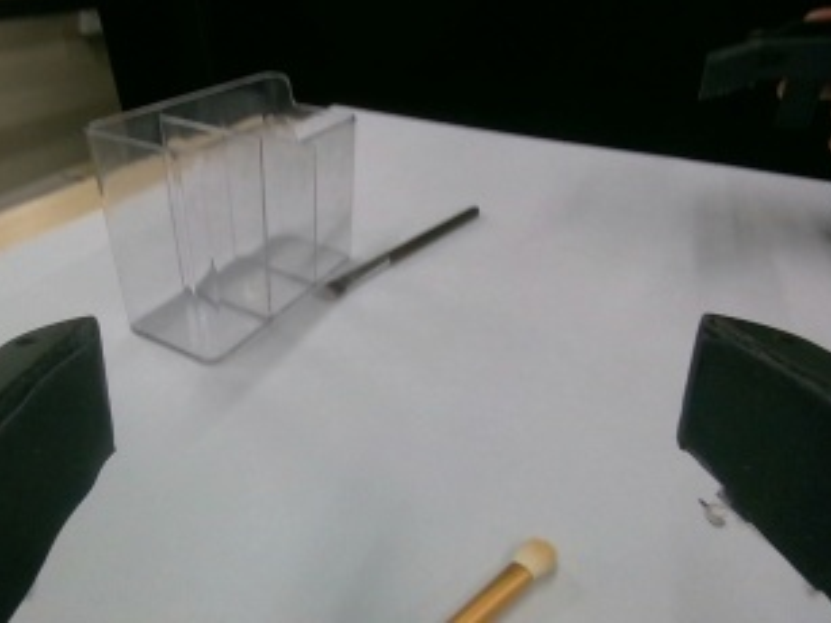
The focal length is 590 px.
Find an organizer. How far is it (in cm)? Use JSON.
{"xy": [226, 163], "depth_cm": 23.5}
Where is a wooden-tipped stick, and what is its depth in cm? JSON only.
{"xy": [537, 556], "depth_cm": 18.1}
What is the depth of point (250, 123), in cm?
31.9
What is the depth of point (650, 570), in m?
0.185
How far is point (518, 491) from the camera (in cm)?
21.1
